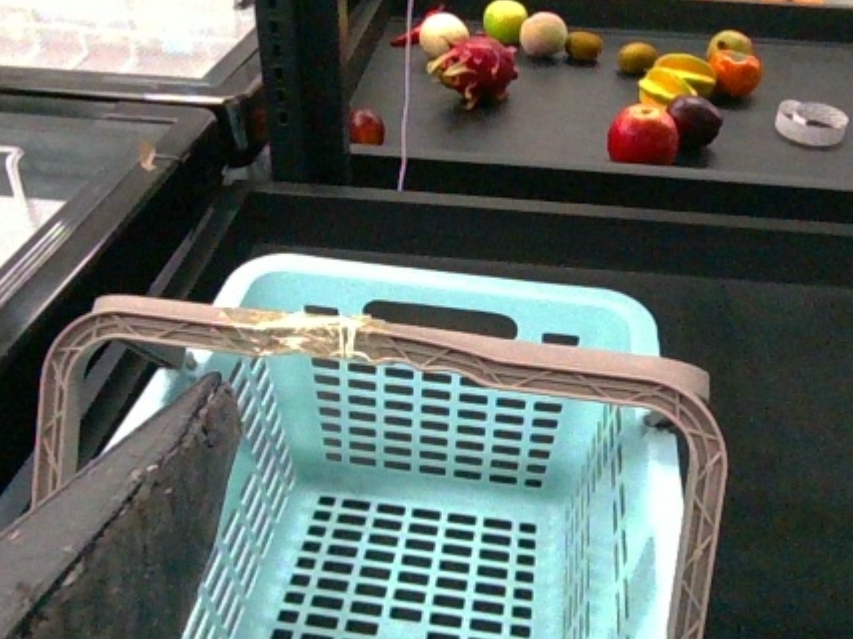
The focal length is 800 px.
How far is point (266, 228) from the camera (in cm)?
91.5
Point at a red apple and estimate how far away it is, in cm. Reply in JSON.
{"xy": [644, 134], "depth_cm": 109.7}
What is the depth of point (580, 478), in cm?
59.0
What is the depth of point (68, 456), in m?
0.348
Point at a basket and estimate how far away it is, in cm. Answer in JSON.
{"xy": [462, 530], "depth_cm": 61.9}
